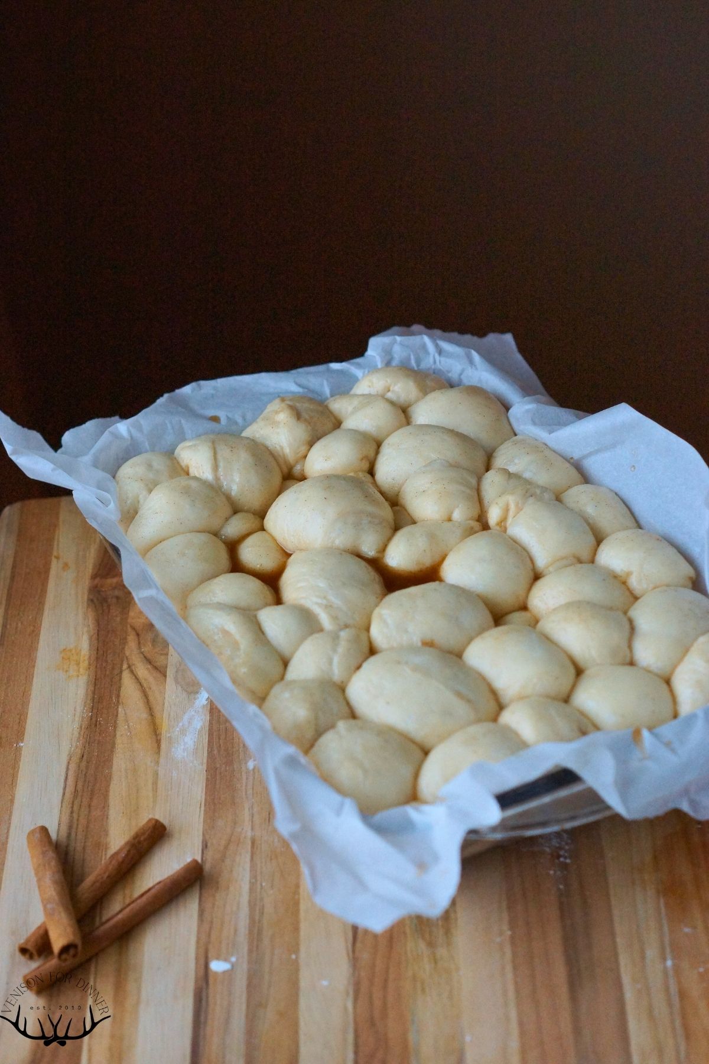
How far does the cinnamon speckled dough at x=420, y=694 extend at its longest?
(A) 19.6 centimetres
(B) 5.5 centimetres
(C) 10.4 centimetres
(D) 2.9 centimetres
B
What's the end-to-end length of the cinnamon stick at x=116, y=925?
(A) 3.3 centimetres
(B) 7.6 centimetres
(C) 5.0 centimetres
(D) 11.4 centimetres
B
